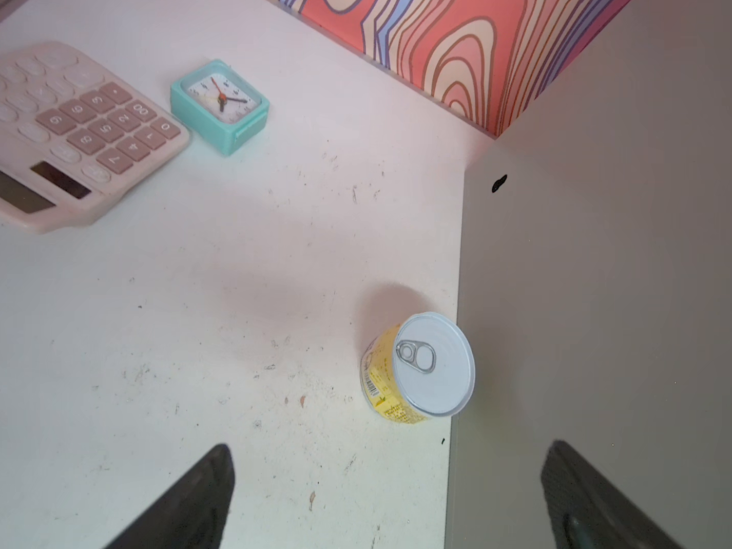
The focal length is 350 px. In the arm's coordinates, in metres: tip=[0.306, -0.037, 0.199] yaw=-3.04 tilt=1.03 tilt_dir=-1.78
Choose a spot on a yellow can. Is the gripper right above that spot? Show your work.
Yellow can: at (417, 362)
Going straight down, the gripper lands at: (261, 468)
Error right in the picture: about 0.092 m
Error up in the picture: about 0.065 m
Picture right, in the arm's axes = (cos(yaw), sin(yaw)) = (cos(-3.04), sin(-3.04)) = (-0.995, -0.101)
Picture up, in the arm's axes = (-sin(yaw), cos(yaw)) = (0.101, -0.995)
Move = error right * picture right + error up * picture up = 0.092 * (-0.995, -0.101) + 0.065 * (0.101, -0.995) = (-0.085, -0.074) m
Goal = tip + move = (0.306, -0.037) + (-0.085, -0.074) = (0.221, -0.111) m
Distance to move = sqrt((-0.085)^2 + (-0.074)^2) = 0.113 m
Lined up (within 0.02 m)? 0.113 >= 0.02, so no
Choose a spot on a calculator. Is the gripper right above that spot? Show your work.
Calculator: at (27, 129)
Going straight down, the gripper lands at: (261, 468)
Error right in the picture: about -0.186 m
Error up in the picture: about 0.188 m
Picture right, in the arm's axes = (cos(yaw), sin(yaw)) = (cos(-3.04), sin(-3.04)) = (-0.995, -0.101)
Picture up, in the arm's axes = (-sin(yaw), cos(yaw)) = (0.101, -0.995)
Move = error right * picture right + error up * picture up = -0.186 * (-0.995, -0.101) + 0.188 * (0.101, -0.995) = (0.204, -0.168) m
Goal = tip + move = (0.306, -0.037) + (0.204, -0.168) = (0.510, -0.205) m
Distance to move = sqrt(0.204^2 + (-0.168)^2) = 0.264 m
Lined up (within 0.02 m)? 0.264 >= 0.02, so no
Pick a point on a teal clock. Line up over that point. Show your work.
Teal clock: at (215, 101)
Going straight down, the gripper lands at: (261, 468)
Error right in the picture: about -0.087 m
Error up in the picture: about 0.268 m
Picture right, in the arm's axes = (cos(yaw), sin(yaw)) = (cos(-3.04), sin(-3.04)) = (-0.995, -0.101)
Picture up, in the arm's axes = (-sin(yaw), cos(yaw)) = (0.101, -0.995)
Move = error right * picture right + error up * picture up = -0.087 * (-0.995, -0.101) + 0.268 * (0.101, -0.995) = (0.114, -0.258) m
Goal = tip + move = (0.306, -0.037) + (0.114, -0.258) = (0.420, -0.295) m
Distance to move = sqrt(0.114^2 + (-0.258)^2) = 0.282 m
Lined up before moving (within 0.02 m)? 0.282 >= 0.02, so no
